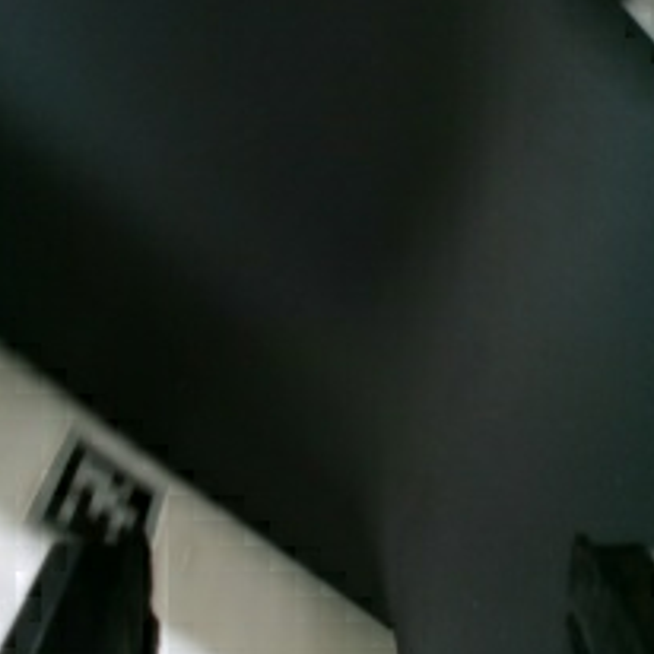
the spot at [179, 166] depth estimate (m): 0.122
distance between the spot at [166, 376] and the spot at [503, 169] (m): 0.092
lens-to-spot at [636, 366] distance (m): 0.143
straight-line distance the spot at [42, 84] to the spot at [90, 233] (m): 0.022
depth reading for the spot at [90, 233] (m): 0.123
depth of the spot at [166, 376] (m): 0.132
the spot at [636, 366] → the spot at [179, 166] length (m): 0.129
